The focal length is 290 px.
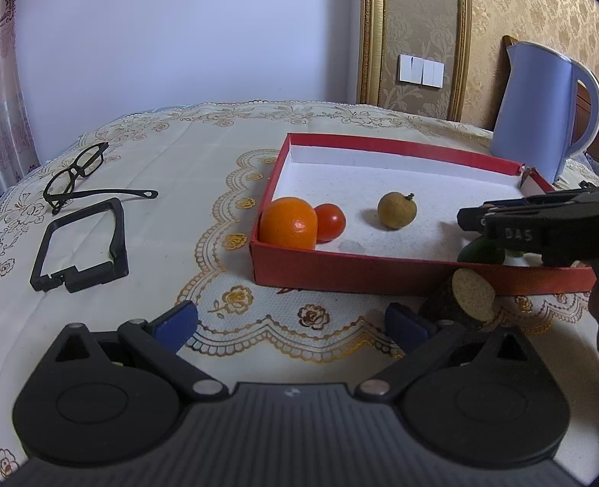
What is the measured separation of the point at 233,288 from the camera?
16.6 cm

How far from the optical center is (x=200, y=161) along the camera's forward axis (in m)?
0.31

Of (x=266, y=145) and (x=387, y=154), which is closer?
(x=387, y=154)

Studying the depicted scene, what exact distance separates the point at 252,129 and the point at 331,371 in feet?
1.23

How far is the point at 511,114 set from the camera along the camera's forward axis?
337mm

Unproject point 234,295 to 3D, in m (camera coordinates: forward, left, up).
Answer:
(0.162, 0.038, -0.030)

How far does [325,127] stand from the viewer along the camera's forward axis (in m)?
0.42

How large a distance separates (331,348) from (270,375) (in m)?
0.03

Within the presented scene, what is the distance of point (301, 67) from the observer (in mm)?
761

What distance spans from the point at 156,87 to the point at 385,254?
0.88m

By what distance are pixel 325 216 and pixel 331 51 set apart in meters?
0.80

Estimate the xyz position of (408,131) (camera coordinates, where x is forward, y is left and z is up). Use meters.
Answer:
(0.439, -0.189, 0.191)

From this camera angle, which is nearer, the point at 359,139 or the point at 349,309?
the point at 349,309

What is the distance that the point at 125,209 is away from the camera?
0.23 metres

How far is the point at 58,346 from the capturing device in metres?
0.06

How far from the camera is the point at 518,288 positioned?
0.503 ft

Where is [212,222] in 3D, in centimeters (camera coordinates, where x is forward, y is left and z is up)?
(21.9, 6.8, 1.6)

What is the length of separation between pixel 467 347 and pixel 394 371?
0.03 m

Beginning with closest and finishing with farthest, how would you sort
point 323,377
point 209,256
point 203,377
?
point 203,377 < point 323,377 < point 209,256

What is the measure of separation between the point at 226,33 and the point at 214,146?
0.59 m

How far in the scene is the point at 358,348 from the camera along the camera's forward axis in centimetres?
13.7

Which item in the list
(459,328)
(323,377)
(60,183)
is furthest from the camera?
(60,183)

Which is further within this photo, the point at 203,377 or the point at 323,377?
the point at 323,377
